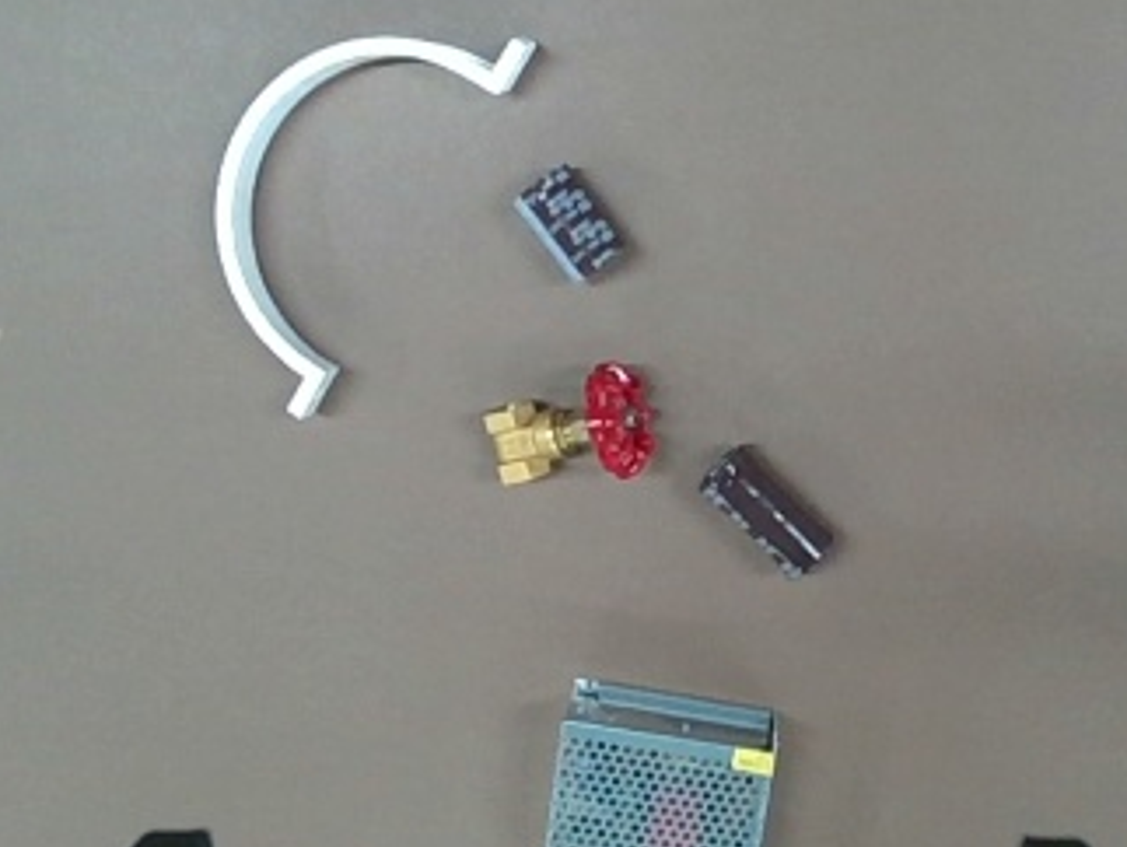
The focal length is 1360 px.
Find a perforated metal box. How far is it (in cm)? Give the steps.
Location: (663, 771)
Opposite edges: (553, 808), (761, 840)
Size in the image = sqrt((761 - 553)^2 + (840 - 808)^2) = 210 px
Real size ≈ 9.8 cm
Depth = focal length * real size / size in the image = 1360 * 9.8 / 210 = 63.5 cm
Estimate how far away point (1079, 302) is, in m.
0.62
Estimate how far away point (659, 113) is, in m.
0.61
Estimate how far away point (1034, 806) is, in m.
0.66
